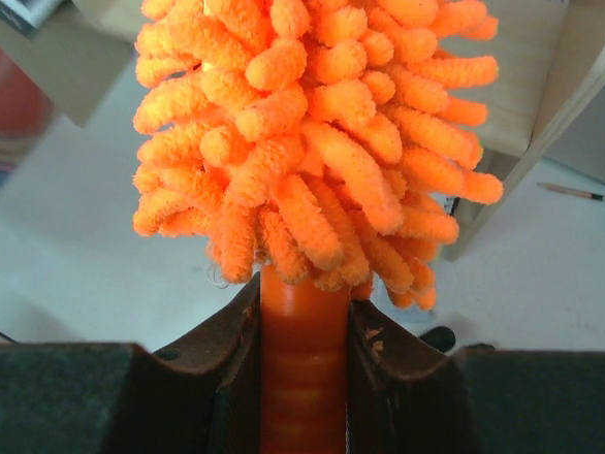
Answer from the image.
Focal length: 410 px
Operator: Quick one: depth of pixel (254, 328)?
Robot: Around 97 mm
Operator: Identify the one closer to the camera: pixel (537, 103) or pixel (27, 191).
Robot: Pixel (537, 103)
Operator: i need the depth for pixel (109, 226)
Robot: Around 563 mm
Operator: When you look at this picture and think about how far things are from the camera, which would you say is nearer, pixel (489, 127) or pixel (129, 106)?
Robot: Pixel (489, 127)
